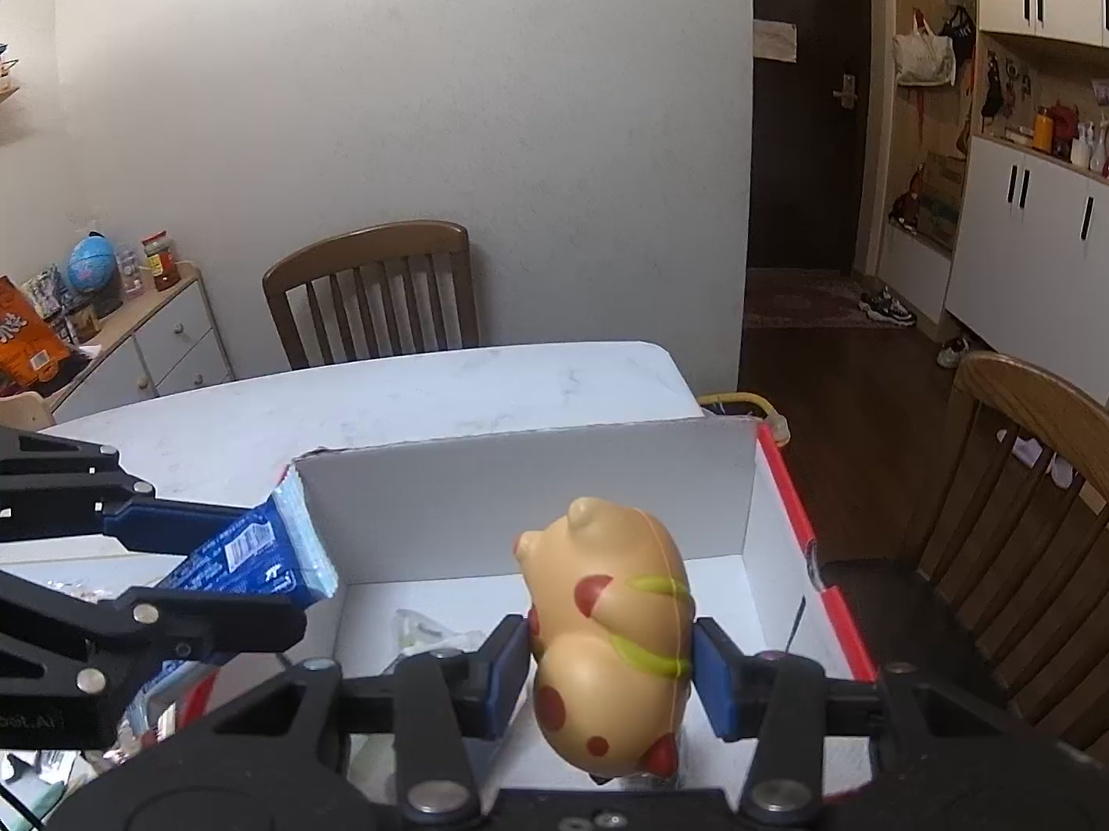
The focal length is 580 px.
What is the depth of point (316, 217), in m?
1.045
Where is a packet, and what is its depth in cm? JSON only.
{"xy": [251, 558], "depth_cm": 15.0}
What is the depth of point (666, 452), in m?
0.327
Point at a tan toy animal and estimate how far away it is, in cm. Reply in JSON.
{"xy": [610, 624], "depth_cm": 13.2}
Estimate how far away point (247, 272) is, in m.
1.092
